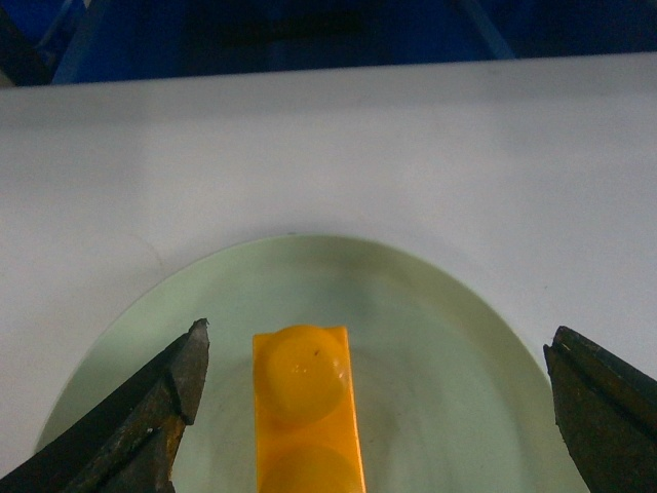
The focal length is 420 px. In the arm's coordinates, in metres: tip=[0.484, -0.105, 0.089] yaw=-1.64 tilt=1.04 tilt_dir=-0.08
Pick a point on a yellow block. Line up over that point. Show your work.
Yellow block: at (305, 405)
Spot straight below the gripper: (358, 398)
Error right in the image ≈ -0.016 m
Error up in the image ≈ -0.011 m
Image right, in the arm's axes = (cos(yaw), sin(yaw)) = (cos(-1.64), sin(-1.64)) = (-0.069, -0.998)
Image up, in the arm's axes = (-sin(yaw), cos(yaw)) = (0.998, -0.069)
Move = error right * image right + error up * image up = -0.016 * (-0.069, -0.998) + (-0.011) * (0.998, -0.069) = (-0.010, 0.017) m
New position = tip + move = (0.484, -0.105) + (-0.010, 0.017) = (0.474, -0.088) m
Distance to move = sqrt((-0.010)^2 + 0.017^2) = 0.01972 m
Lined up before the move (within 0.02 m)? 0.01972 < 0.02, so yes
